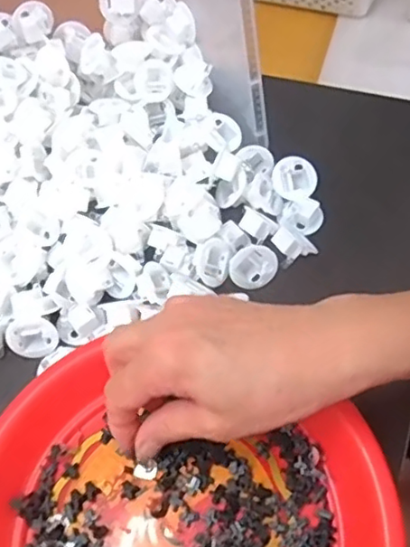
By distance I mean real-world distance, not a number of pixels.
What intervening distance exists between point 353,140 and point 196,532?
0.31 m

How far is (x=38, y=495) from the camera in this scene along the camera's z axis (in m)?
0.35

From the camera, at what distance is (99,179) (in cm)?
43.0

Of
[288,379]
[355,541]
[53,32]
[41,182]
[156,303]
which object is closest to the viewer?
[288,379]

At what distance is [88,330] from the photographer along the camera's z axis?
0.40 m

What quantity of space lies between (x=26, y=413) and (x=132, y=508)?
87mm

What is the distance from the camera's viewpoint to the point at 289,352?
0.28 m

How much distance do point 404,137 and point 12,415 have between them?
35.3cm

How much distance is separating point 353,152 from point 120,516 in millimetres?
311

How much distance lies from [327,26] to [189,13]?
56.0 centimetres

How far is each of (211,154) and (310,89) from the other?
123 mm

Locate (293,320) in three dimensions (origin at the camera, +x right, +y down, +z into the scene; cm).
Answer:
(4.3, 2.3, 29.3)

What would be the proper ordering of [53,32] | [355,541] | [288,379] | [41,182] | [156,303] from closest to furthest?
[288,379]
[355,541]
[156,303]
[41,182]
[53,32]

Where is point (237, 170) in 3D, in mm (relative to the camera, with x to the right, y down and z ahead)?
(24, -76, 434)

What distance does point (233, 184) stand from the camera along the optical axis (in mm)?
436

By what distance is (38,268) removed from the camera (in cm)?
42.1

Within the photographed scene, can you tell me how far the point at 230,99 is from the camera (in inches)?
19.40

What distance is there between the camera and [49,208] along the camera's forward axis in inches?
16.74

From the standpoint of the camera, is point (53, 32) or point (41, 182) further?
point (53, 32)

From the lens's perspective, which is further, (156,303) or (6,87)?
(6,87)

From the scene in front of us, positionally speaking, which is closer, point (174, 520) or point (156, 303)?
point (174, 520)

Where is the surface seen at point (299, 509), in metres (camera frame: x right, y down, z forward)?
(0.052, 0.129, 0.333)

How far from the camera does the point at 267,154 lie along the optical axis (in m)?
0.45
